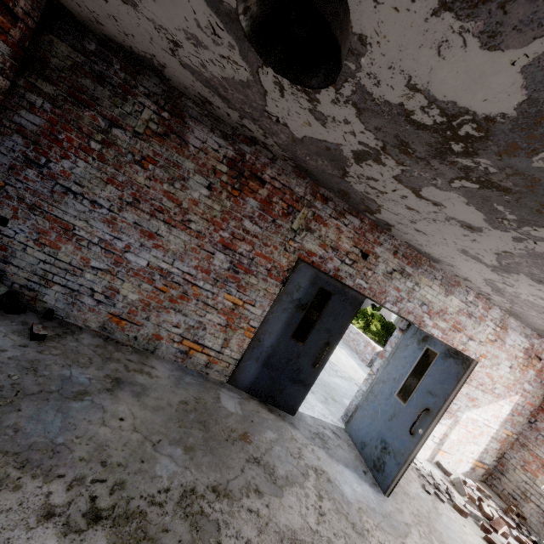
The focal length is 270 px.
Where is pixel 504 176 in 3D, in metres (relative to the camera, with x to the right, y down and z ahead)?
(1.40, -0.58, 1.64)

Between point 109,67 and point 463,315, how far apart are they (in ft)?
20.6

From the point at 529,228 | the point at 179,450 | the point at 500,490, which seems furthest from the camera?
the point at 500,490

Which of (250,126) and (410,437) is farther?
(410,437)

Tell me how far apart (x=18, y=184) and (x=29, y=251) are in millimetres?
772

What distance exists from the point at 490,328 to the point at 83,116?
22.9 feet

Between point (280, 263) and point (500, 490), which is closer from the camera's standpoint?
point (280, 263)

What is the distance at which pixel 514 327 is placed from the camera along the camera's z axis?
16.6 feet

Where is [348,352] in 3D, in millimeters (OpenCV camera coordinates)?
(3036, 3170, 10734)

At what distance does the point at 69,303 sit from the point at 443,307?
5.65 metres

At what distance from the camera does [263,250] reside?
3.83 meters

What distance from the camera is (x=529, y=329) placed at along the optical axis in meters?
5.16

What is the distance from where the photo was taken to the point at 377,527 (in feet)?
10.0

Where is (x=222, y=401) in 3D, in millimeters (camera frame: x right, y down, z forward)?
(-670, 1747, 3666)

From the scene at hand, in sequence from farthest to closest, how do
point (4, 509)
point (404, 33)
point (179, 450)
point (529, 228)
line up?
point (179, 450) → point (529, 228) → point (4, 509) → point (404, 33)

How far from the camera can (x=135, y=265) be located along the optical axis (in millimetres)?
3539

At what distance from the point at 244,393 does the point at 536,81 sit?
4.27 meters

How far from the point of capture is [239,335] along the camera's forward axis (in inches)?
158

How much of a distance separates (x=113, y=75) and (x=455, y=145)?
11.7ft

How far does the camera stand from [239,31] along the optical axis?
1.69 metres

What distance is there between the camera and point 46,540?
1.60 metres

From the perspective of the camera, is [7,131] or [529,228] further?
[7,131]

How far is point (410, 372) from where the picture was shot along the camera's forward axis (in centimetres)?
416
